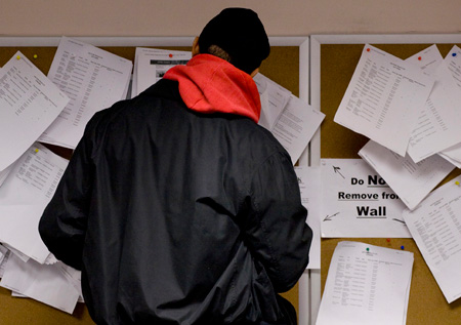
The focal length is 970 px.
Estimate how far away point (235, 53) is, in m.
2.326
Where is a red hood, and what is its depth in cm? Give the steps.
Position in the image: (216, 87)
Edge pixels: (168, 70), (260, 105)
Size in the image = √((260 − 168)² + (105 − 70)²) = 98 px
Physical size ≈ 23.2 cm
Depth = focal length × physical size ÷ size in the image = 970 × 23.2 ÷ 98 = 229.6 cm
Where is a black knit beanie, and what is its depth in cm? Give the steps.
Position in the image: (237, 38)
Edge pixels: (209, 22), (267, 54)
Size in the image = √((267 − 209)² + (54 − 22)²) = 66 px
Physical size ≈ 16.1 cm
Depth = focal length × physical size ÷ size in the image = 970 × 16.1 ÷ 66 = 236.6 cm
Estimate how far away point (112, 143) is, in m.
2.292
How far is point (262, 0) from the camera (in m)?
2.896
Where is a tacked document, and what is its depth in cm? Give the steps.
Position in the image: (84, 87)
Edge pixels: (58, 145), (101, 49)
Size in the image = √((101 − 58)² + (145 − 49)²) = 105 px
Physical size ≈ 31.2 cm
Depth = focal length × physical size ÷ size in the image = 970 × 31.2 ÷ 105 = 288.2 cm
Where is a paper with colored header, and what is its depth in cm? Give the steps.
Position in the image: (384, 98)
Edge pixels: (378, 143), (389, 54)
Size in the image = √((389 − 378)² + (143 − 54)²) = 90 px
Physical size ≈ 26.0 cm
Depth = focal length × physical size ÷ size in the image = 970 × 26.0 ÷ 90 = 280.2 cm
